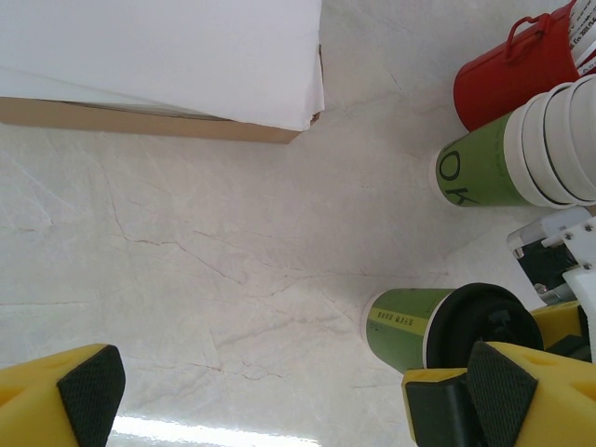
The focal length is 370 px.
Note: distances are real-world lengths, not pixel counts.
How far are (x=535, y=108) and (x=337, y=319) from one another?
0.726 feet

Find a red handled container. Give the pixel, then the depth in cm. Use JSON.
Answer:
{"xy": [517, 65], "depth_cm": 31.5}

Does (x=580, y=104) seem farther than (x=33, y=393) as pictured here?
Yes

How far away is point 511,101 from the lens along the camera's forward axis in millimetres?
329

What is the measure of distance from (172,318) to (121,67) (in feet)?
0.565

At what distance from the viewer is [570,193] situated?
25.0cm

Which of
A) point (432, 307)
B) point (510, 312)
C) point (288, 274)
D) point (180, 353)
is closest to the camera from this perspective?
point (510, 312)

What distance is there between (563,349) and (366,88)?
26.2cm

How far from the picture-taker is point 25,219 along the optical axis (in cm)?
24.1

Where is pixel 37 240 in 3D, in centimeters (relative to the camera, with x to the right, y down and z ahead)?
(-17.1, 1.1, 24.3)

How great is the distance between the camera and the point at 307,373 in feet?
1.004

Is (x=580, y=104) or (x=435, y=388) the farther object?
(x=580, y=104)

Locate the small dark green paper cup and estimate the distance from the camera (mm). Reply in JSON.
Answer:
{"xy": [402, 321], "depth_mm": 264}

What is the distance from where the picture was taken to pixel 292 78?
0.816ft

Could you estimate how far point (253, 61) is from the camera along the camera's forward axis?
0.240 meters

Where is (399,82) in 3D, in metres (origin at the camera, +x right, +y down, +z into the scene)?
(0.105, -0.141, 0.360)

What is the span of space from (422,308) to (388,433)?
155 millimetres

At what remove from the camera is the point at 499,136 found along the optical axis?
0.920 ft

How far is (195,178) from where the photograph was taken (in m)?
0.283
